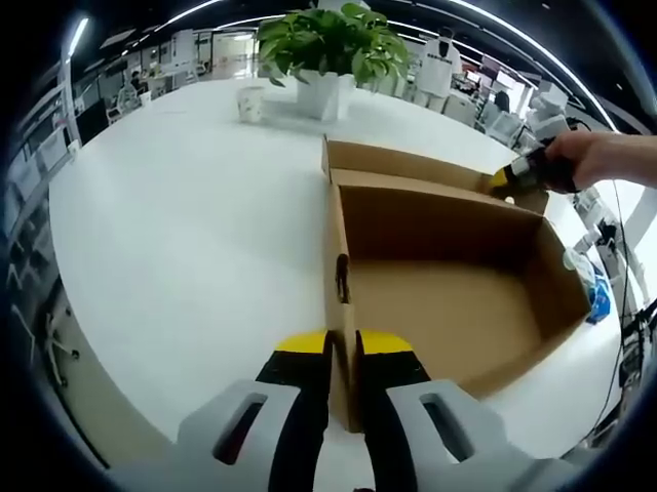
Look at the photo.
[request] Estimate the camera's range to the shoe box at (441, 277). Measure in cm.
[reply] From the viewpoint of this photo, the shoe box at (441, 277) is 21.5 cm away.
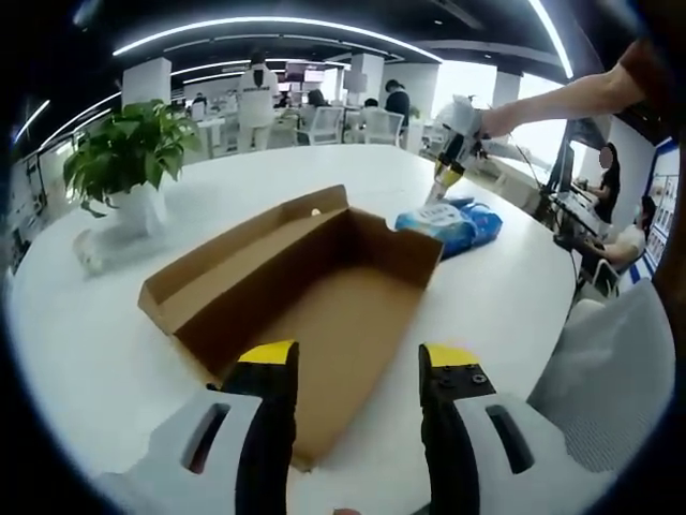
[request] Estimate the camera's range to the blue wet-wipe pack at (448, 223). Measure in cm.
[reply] From the viewpoint of this photo, the blue wet-wipe pack at (448, 223) is 38.3 cm away.
